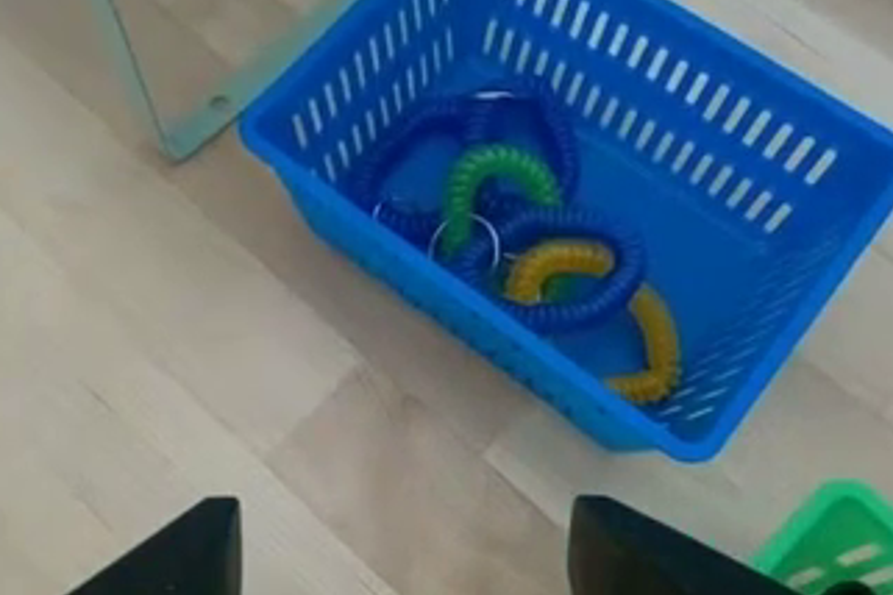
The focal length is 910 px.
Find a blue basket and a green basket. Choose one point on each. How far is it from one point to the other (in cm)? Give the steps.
Blue basket: pixel (755, 176), depth ~ 27.7 cm
Green basket: pixel (847, 540), depth ~ 22.1 cm
Gap in the image plane ~ 10.3 cm
Depth gap = 27.7 - 22.1 = 5.6 cm
Distance = sqrt(gap in the image plane**2 + depth gap**2) = sqrt(10.3**2 + 5.6**2) = 11.7 cm
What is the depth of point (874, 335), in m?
0.28
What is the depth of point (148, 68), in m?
0.33
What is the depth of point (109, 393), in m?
0.29
